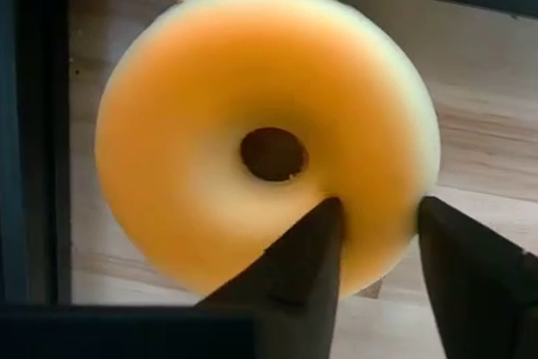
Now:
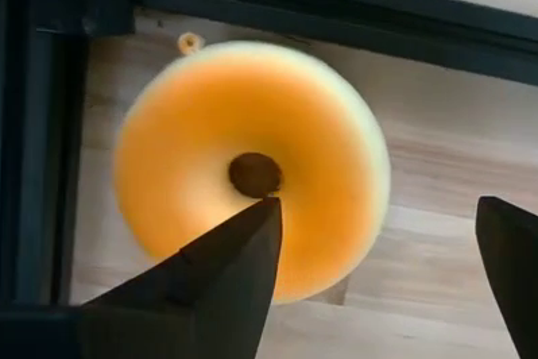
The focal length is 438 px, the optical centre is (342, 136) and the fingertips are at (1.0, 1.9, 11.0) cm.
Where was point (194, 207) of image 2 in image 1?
[202, 194]
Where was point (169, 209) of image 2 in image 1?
[172, 198]
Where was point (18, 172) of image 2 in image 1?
out of view
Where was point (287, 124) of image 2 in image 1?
[311, 91]
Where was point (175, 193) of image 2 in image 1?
[179, 179]
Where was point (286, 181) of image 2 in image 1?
[311, 161]
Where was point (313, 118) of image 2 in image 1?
[343, 82]
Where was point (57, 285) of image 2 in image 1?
[55, 276]
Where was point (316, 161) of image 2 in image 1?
[347, 136]
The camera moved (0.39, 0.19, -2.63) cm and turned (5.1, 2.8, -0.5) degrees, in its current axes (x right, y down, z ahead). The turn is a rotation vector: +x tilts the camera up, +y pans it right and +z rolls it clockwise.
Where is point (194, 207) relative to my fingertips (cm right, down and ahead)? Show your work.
Same point in image 1: (202, 194)
Lens distortion: small
Without the rotation = (202, 194) rotated by (-5.1, -2.8, 0.5) degrees = (175, 234)
Shift in y = 234 − 207 = 27 px
Pixels from centre = 234 − 136 = 98 px
Depth = (focal length × move down − pixels from centre × move ahead) ÷ shift = (438 × 0.19 − 98 × (-2.63)) ÷ 27 = (83.22 − (-257.74)) ÷ 27 = 340.96 ÷ 27 = 12.6 cm
Right of the camera = (x − centre x) × depth ÷ focal length = (194 − 342) × 12.6 ÷ 438 = -4.3 cm
Down from the camera = (y − centre y) × depth ÷ focal length = (207 − 136) × 12.6 ÷ 438 = 2.0 cm
Offset = (right, down, depth) − fingertips = (-4.3, 2.0, 12.6) − (1.0, 1.9, 11.0) = (-5.3, 0.1, 1.6) cm
If I closed now, would that point be between the fingertips? no
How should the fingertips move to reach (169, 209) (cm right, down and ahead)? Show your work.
Same point in image 1: (172, 198)
Lens distortion: small
Without the rotation = (172, 198) rotated by (-5.1, -2.8, 0.5) degrees = (143, 238)
Shift in y = 238 − 209 = 29 px
Pixels from centre = 238 − 136 = 102 px
Depth = (focal length × move down − pixels from centre × move ahead) ÷ shift = (438 × 0.19 − 102 × (-2.63)) ÷ 29 = (83.22 − (-268.26)) ÷ 29 = 351.48 ÷ 29 = 12.1 cm
Right of the camera = (x − centre x) × depth ÷ focal length = (169 − 342) × 12.1 ÷ 438 = -4.8 cm
Down from the camera = (y − centre y) × depth ÷ focal length = (209 − 136) × 12.1 ÷ 438 = 2.0 cm
Offset = (right, down, depth) − fingertips = (-4.8, 2.0, 12.1) − (1.0, 1.9, 11.0) = (-5.8, 0.1, 1.1) cm
If I closed now, would that point be between the fingertips? no
